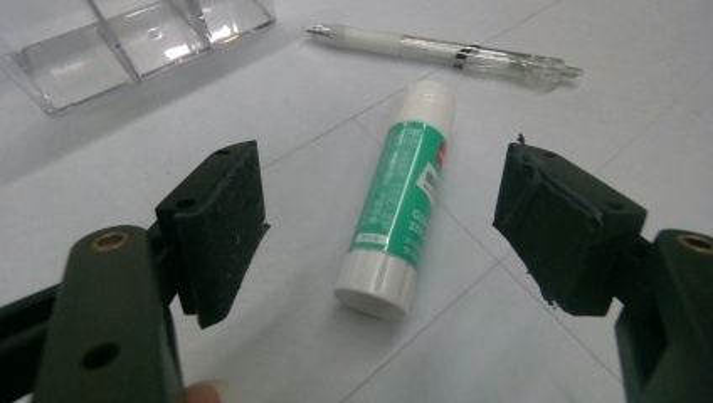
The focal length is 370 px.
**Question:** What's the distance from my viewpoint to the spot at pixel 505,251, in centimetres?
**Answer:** From the viewpoint of this photo, the spot at pixel 505,251 is 14 centimetres away.

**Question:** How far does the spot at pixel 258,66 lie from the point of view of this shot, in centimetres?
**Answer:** Measured from the camera, the spot at pixel 258,66 is 19 centimetres away.

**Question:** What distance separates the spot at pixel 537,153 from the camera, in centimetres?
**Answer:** The spot at pixel 537,153 has a depth from the camera of 10 centimetres.

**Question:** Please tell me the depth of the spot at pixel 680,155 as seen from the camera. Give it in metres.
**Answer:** The distance between the lens and the spot at pixel 680,155 is 0.17 metres.

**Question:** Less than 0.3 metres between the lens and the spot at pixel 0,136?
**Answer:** yep

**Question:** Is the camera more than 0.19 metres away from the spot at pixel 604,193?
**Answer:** nope

